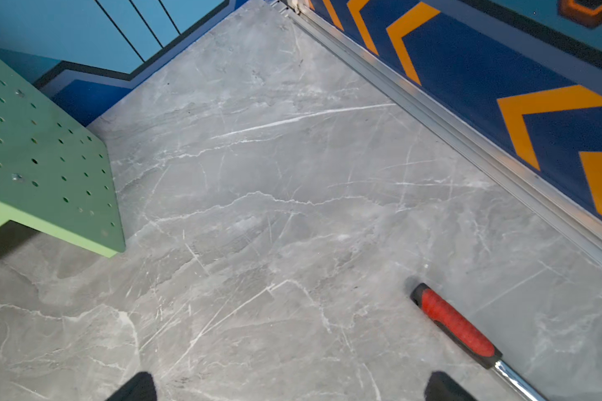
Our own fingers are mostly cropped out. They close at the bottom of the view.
The gap from the gripper tips to the red-handled ratchet at [454, 322] is around 16.5 cm.
